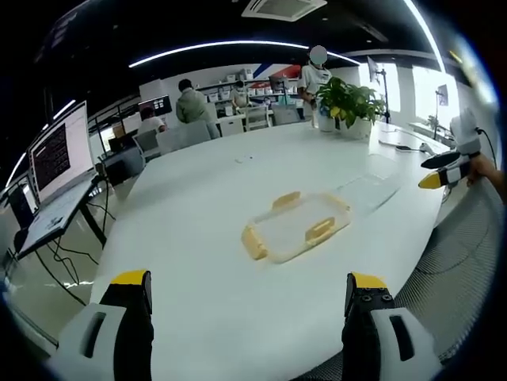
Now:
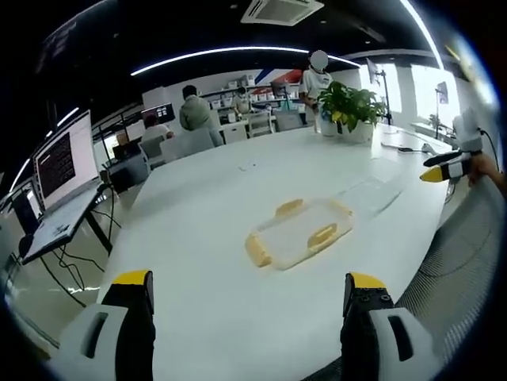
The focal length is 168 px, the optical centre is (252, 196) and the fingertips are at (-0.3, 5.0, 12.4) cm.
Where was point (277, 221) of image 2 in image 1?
[274, 213]
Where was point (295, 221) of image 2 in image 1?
[292, 214]
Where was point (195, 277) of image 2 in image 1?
[191, 270]
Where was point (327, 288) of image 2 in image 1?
[325, 283]
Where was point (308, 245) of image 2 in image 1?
[306, 239]
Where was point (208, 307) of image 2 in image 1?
[204, 302]
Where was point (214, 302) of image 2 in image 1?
[210, 296]
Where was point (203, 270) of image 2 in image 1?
[198, 263]
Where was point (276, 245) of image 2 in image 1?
[273, 237]
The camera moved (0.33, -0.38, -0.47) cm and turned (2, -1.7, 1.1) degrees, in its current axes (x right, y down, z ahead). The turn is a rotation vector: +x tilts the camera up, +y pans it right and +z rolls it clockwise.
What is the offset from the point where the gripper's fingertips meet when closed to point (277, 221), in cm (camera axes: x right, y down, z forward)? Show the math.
In image 1: (274, 213)
Lens distortion: small
With the camera's turn undone = (274, 213) rotated by (-2, 1.7, -1.1) degrees = (280, 219)
Disparity in x = 280 - 277 = 3 px, too small to triangulate
Depth by eye ≈ 31.7 cm
Right of the camera = (x - centre x) × depth / focal length = (277 - 252) × 31.7 / 168 = 4.7 cm
Down from the camera = (y - centre y) × depth / focal length = (221 - 196) × 31.7 / 168 = 4.7 cm
Offset = (right, down, depth) - fingertips = (4.7, 4.7, 31.7) - (-0.3, 5.0, 12.4) = (5.0, -0.3, 19.3) cm
Between the fingers? no
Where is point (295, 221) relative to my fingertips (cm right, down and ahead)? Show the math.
In image 1: (292, 214)
Lens distortion: small
With the camera's turn undone = (292, 214) rotated by (-2, 1.7, -1.1) degrees = (298, 219)
Disparity in x = 298 - 295 = 3 px, too small to triangulate
Depth by eye ≈ 30.6 cm
Right of the camera ≈ 8.1 cm
Down from the camera ≈ 4.8 cm
Offset = (right, down, depth) - fingertips = (8.1, 4.8, 30.6) - (-0.3, 5.0, 12.4) = (8.4, -0.2, 18.2) cm
Between the fingers? no
